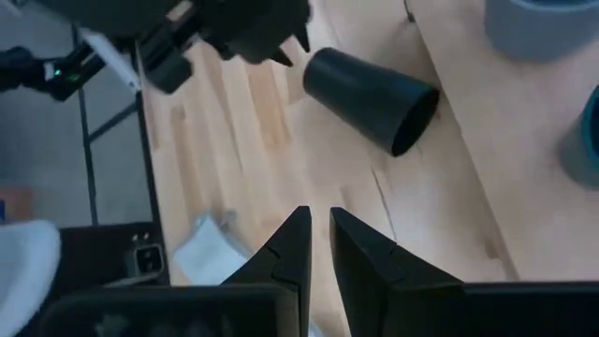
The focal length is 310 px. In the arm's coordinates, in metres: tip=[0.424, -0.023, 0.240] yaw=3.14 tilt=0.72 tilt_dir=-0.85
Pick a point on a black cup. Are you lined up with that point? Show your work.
Black cup: at (379, 99)
Going straight down, the gripper lands at: (426, 215)
Offset right in the image ≈ -0.025 m
Offset up in the image ≈ 0.109 m
Image right, in the arm's axes = (cos(yaw), sin(yaw)) = (cos(3.14), sin(3.14)) = (-1.000, 0.002)
Image up, in the arm's axes = (-sin(yaw), cos(yaw)) = (-0.002, -1.000)
Move = offset right × image right + offset up × image up = -0.025 × (-1.000, 0.002) + 0.109 × (-0.002, -1.000) = (0.025, -0.109) m
Goal = tip + move = (0.424, -0.023) + (0.025, -0.109) = (0.449, -0.132) m
Length of the move = √(0.025² + (-0.109)²) = 0.112 m
Lined up (within 0.02 m)? 0.112 ≥ 0.02, so no
